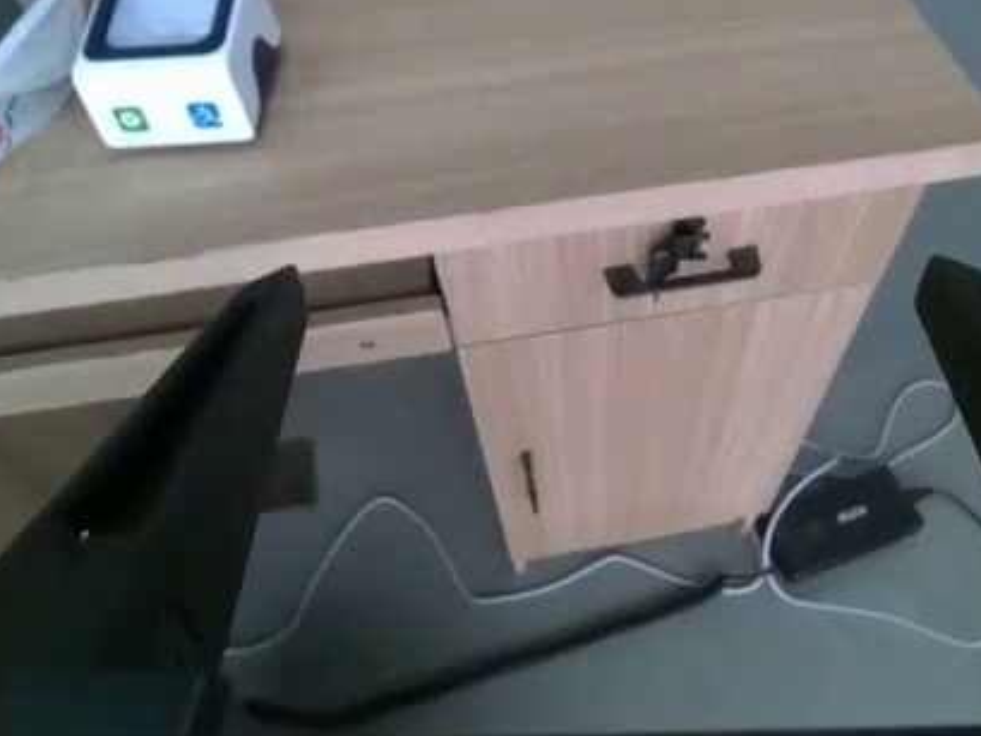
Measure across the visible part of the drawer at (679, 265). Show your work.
Real span: about 32.6 cm
Edge pixels: (446, 301), (902, 232)
Span in the image = sqrt((902 - 446)^2 + (301 - 232)^2) = 461 px
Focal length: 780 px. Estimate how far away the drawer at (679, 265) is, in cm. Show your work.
Depth = focal length * real span / span in the image = 780 * 32.6 / 461 = 55.2 cm
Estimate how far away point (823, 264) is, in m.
0.573
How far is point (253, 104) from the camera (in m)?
0.494
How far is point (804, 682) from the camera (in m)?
0.996
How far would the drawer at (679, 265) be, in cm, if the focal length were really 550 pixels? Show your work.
Depth = focal length * real span / span in the image = 550 * 32.6 / 461 = 38.9 cm
